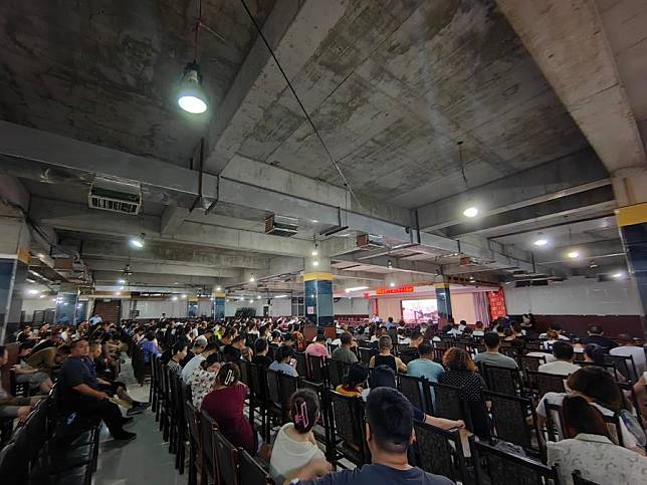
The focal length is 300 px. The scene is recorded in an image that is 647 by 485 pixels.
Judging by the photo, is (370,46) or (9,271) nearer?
(370,46)

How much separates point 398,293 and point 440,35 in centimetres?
2172

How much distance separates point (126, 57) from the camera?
283 centimetres

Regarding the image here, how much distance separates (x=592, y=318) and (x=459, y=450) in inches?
745

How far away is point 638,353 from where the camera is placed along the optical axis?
4801 millimetres

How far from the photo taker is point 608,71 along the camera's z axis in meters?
2.51

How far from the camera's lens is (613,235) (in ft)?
32.1

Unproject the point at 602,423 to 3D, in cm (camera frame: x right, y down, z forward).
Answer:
(154, 100, 167)

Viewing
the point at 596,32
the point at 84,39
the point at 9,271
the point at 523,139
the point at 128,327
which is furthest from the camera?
the point at 128,327

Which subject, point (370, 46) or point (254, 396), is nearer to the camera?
point (370, 46)

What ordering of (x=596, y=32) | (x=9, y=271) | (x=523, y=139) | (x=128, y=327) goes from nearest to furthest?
(x=596, y=32) < (x=523, y=139) < (x=9, y=271) < (x=128, y=327)

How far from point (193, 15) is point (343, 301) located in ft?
100

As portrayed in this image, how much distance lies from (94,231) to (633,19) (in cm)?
875

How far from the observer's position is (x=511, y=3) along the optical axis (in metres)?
1.97

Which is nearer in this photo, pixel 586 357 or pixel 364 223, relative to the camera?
pixel 586 357

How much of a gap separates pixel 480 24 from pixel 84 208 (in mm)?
7516

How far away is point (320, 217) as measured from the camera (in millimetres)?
5426

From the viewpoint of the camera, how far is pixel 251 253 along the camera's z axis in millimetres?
12609

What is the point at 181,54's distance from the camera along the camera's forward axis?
2828 mm

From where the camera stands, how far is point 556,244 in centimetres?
1092

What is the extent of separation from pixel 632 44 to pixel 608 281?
1807cm

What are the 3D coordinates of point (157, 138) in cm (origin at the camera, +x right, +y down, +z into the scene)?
(-227, -142, 413)

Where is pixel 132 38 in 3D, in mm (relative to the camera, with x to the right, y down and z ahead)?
(-1670, -1779, 2643)
